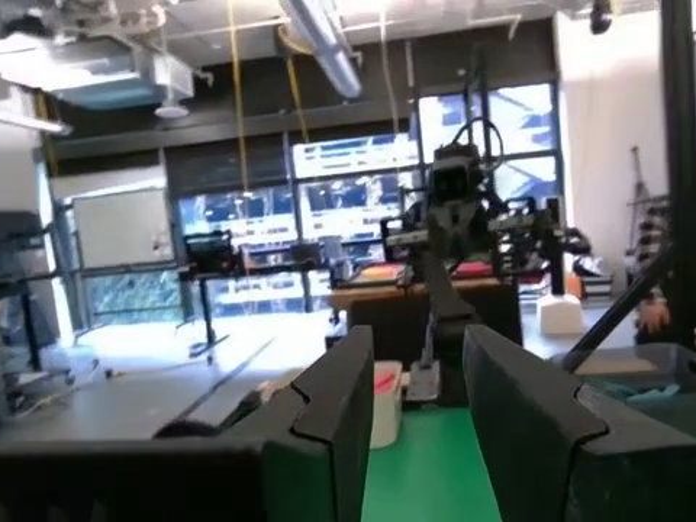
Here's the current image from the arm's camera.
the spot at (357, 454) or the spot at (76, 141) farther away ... the spot at (76, 141)
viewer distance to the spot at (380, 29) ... 4.48 m
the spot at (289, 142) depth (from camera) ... 4.84 m
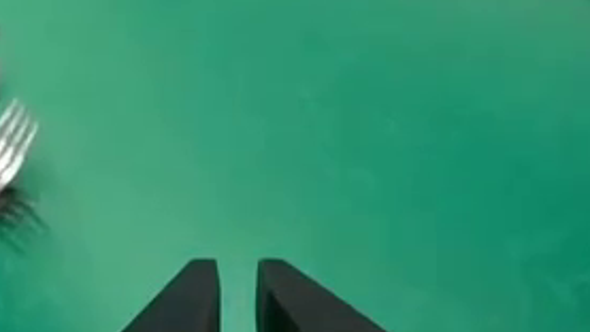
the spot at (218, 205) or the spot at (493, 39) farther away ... the spot at (493, 39)
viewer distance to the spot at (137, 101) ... 0.37 m
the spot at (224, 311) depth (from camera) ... 0.31 m
